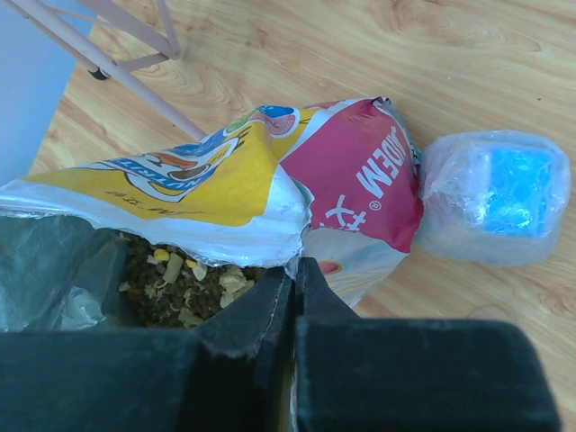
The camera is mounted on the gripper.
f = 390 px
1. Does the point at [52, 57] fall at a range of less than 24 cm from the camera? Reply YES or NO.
NO
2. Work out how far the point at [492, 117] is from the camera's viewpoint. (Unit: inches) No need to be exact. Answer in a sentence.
The distance between the lens and the point at [492, 117] is 14 in.
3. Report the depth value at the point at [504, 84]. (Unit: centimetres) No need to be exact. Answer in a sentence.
From the viewpoint of this photo, the point at [504, 84] is 35 cm away.
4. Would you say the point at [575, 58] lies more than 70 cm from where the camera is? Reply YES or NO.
NO
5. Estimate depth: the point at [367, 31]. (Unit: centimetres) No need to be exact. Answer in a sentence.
The point at [367, 31] lies at roughly 41 cm from the camera.
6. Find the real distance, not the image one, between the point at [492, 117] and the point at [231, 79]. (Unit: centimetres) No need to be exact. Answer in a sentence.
The point at [492, 117] and the point at [231, 79] sit about 30 cm from each other.
